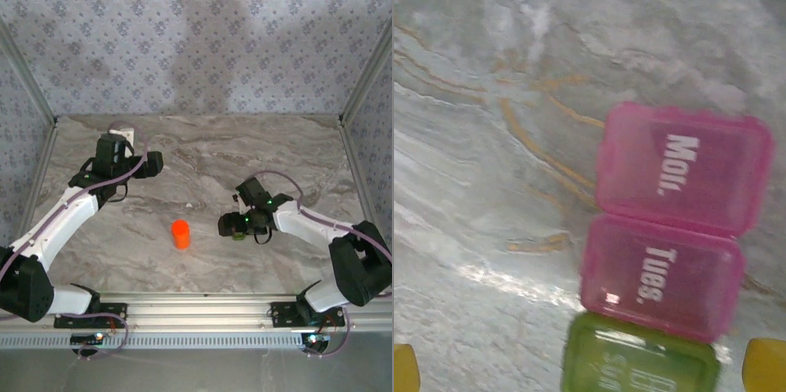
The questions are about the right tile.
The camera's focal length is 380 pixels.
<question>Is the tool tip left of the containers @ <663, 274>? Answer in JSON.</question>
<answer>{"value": true}</answer>
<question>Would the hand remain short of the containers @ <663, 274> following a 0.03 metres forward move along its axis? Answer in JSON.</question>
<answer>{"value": false}</answer>
